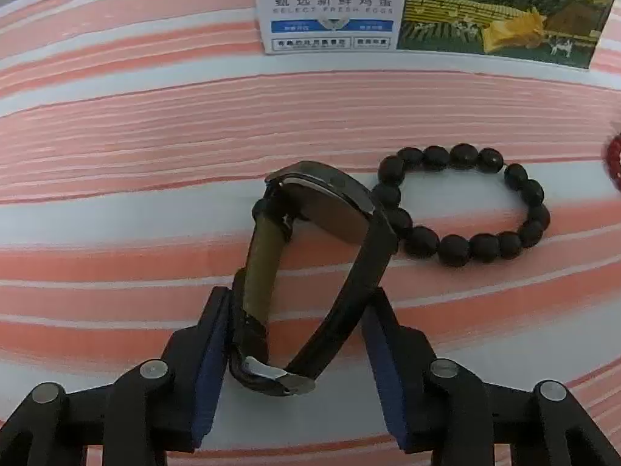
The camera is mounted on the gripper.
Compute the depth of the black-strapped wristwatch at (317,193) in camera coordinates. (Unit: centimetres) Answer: 11.6 centimetres
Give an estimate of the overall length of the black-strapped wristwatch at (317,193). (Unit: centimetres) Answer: 6.9 centimetres
